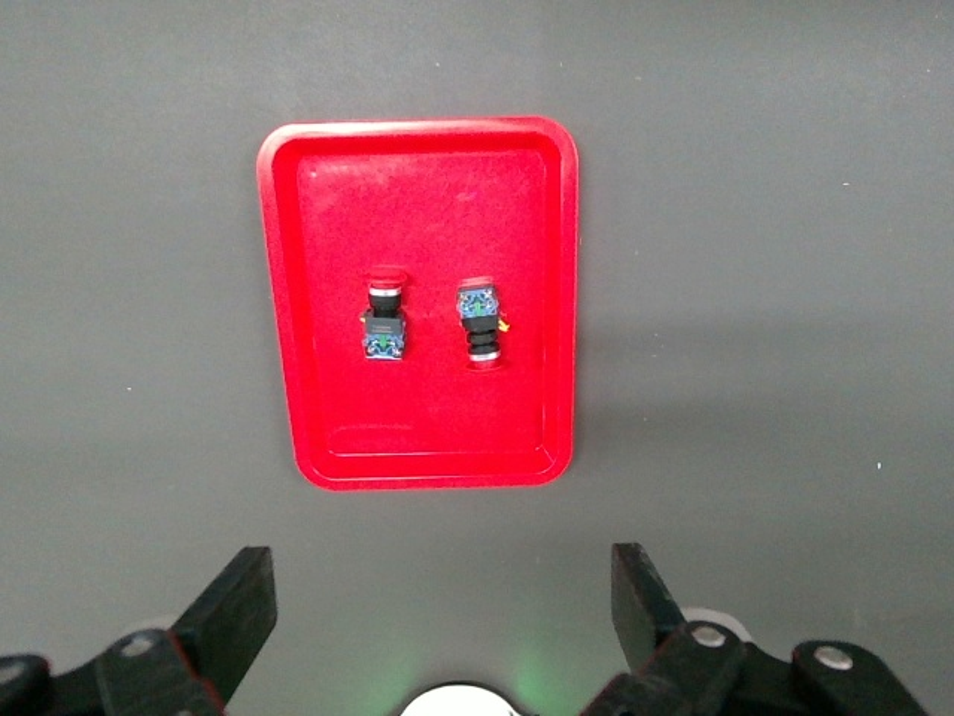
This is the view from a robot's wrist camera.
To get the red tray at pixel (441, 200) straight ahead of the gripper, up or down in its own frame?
It's up in the gripper's frame.
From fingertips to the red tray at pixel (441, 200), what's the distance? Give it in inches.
Around 15.7 in, I'd say.
